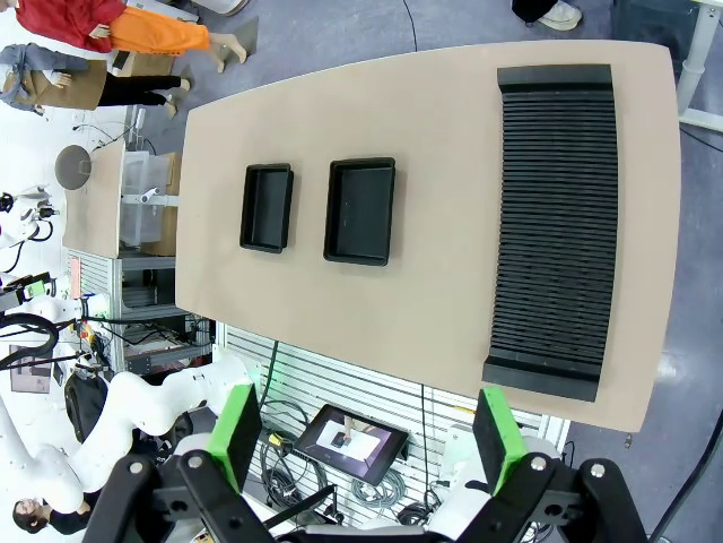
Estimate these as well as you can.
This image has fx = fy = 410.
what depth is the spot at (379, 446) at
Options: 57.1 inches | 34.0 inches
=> 34.0 inches
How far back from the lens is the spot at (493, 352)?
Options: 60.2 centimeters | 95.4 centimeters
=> 60.2 centimeters
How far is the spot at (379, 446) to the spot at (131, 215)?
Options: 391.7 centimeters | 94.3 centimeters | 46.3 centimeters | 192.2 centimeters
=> 192.2 centimeters
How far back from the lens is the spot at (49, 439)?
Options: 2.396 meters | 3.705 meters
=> 2.396 meters
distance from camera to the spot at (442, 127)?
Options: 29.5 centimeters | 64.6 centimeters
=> 64.6 centimeters
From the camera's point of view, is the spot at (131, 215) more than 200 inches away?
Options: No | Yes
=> No
